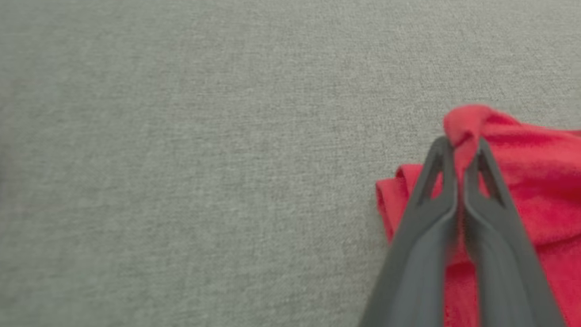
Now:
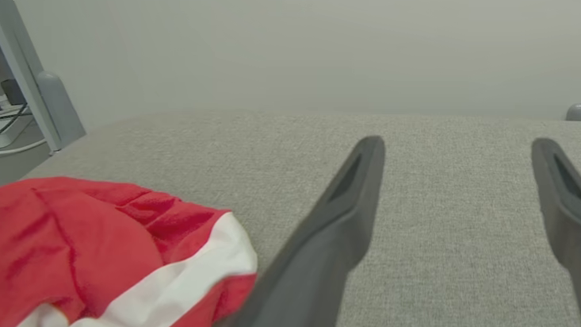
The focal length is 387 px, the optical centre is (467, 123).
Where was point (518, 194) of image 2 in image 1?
[401, 44]
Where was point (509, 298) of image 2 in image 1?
[385, 163]
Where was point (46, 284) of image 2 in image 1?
out of view
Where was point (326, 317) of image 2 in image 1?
on the gripper
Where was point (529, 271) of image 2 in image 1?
[412, 130]
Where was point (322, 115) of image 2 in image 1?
out of view
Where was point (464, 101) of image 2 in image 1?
out of view
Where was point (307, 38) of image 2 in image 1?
out of view
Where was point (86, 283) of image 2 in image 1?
out of view
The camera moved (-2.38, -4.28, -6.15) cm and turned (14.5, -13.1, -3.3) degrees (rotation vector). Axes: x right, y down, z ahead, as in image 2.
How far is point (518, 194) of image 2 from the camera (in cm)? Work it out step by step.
Same point in image 1: (401, 44)
Lens distortion: small
Without the rotation = (401, 44) rotated by (-14.5, 13.1, 3.3) degrees = (493, 143)
Shift in y = 143 − 194 = -51 px
Pixels from centre = 143 − 123 = 20 px
Depth = (focal length × move down − pixels from centre × move ahead) / shift = (387 × (-4.28) − 20 × (-6.15)) / (-51) = (-1656.36 − (-123)) / (-51) = -1533.36 / (-51) = 30.1 cm
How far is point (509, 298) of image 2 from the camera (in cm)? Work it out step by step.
Same point in image 1: (385, 163)
Lens distortion: small
Without the rotation = (385, 163) rotated by (-14.5, 13.1, 3.3) degrees = (468, 263)
Shift in x = 468 − 509 = -41 px
Pixels from centre = 468 − 467 = 1 px
Depth = (focal length × move right − pixels from centre × move ahead) / shift = (387 × (-2.38) − 1 × (-6.15)) / (-41) = (-921.06 − (-6.15)) / (-41) = -914.91 / (-41) = 22.3 cm
